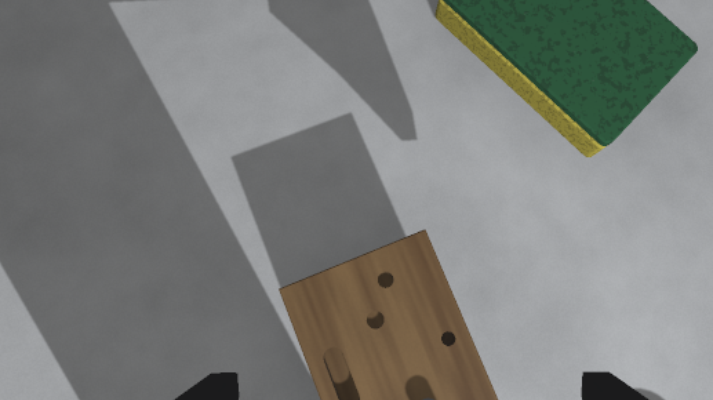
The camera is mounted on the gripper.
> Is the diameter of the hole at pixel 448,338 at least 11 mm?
no
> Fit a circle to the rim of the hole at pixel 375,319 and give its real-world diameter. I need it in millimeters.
approximately 6 mm
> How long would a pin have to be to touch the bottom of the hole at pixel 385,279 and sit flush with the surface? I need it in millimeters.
approximately 6 mm
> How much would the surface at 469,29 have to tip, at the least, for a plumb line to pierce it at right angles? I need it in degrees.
approximately 89 degrees
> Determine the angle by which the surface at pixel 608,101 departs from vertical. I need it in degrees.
approximately 90 degrees
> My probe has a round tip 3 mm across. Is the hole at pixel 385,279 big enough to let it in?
yes
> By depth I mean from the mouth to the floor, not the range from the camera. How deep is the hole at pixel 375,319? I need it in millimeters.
approximately 4 mm
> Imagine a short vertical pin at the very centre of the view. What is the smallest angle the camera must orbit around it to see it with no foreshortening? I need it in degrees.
approximately 78 degrees
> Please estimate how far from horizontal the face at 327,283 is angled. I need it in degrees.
approximately 0 degrees
